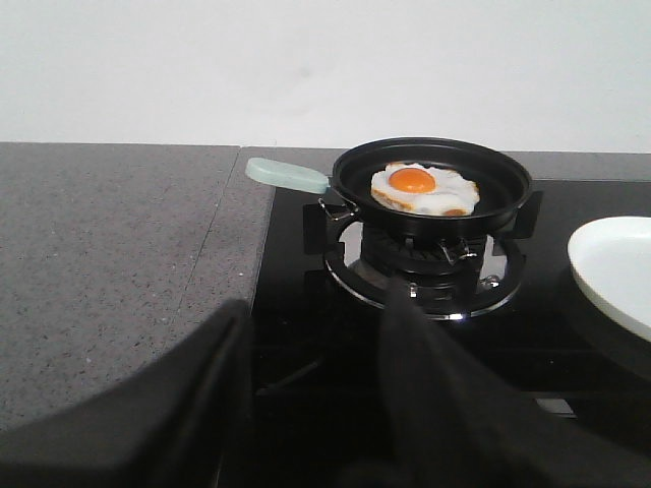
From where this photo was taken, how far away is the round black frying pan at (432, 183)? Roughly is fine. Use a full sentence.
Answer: The estimated depth of the round black frying pan at (432, 183) from the camera is 0.43 metres.
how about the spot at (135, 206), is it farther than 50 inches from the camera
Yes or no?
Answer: no
